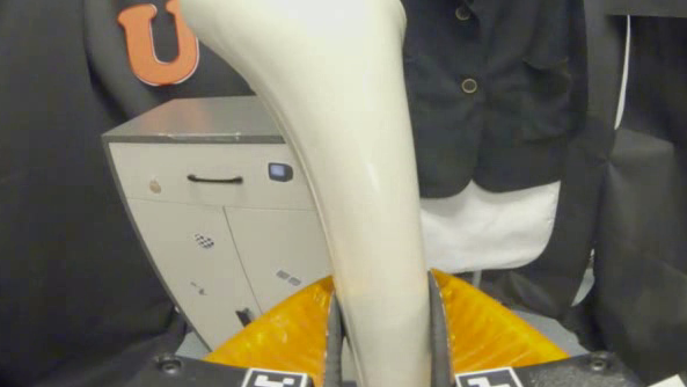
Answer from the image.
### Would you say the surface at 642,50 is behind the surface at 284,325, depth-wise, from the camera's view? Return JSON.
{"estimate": true}

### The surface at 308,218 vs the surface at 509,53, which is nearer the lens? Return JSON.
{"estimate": "surface at 509,53"}

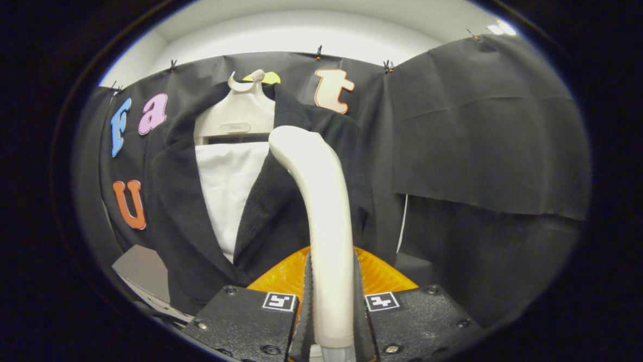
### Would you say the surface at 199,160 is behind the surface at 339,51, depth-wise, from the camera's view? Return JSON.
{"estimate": false}

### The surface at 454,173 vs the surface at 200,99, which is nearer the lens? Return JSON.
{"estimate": "surface at 200,99"}

